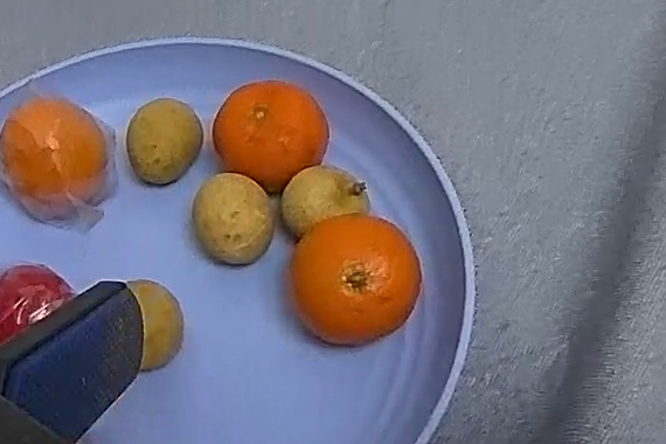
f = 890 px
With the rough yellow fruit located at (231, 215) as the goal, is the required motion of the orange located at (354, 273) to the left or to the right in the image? left
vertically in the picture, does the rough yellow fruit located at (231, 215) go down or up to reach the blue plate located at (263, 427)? down
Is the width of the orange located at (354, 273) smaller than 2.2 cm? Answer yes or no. no
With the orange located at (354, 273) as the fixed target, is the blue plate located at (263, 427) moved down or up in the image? up
